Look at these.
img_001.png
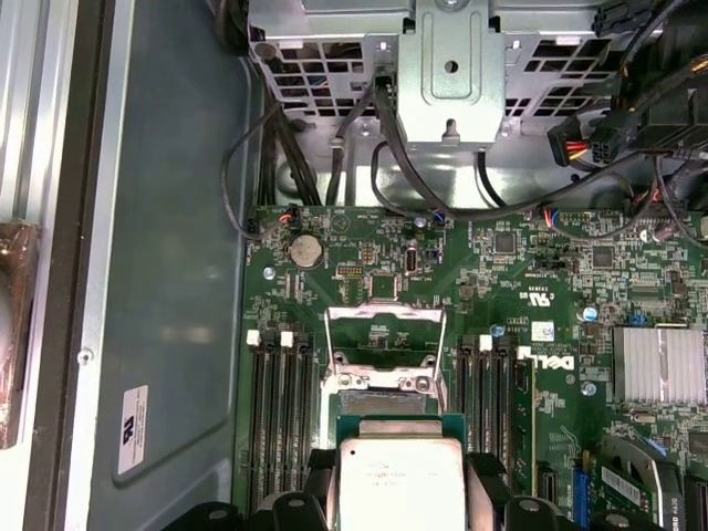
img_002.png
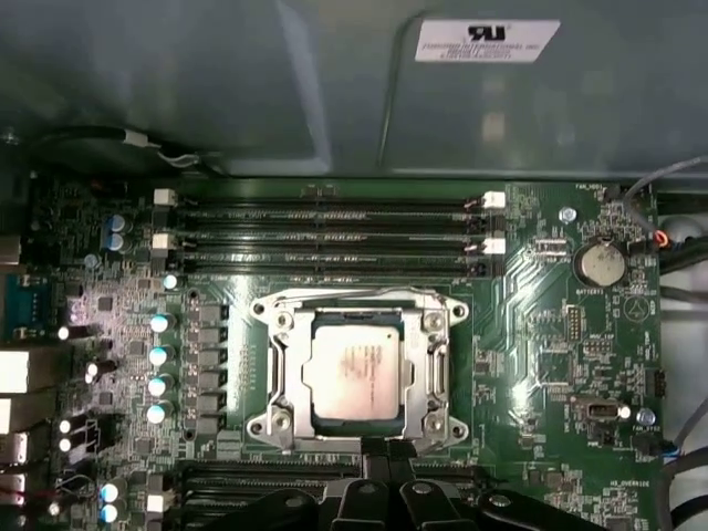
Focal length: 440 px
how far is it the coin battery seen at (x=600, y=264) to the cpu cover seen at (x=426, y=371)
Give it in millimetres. My estimate is 94 mm.
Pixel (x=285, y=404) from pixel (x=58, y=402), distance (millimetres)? They're about 110 mm apart.
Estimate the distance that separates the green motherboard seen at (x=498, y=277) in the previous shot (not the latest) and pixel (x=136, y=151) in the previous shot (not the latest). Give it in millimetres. 207 mm
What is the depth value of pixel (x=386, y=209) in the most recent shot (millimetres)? Depth: 208 mm.
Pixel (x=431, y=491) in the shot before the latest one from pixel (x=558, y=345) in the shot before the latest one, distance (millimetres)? 156 mm or so.
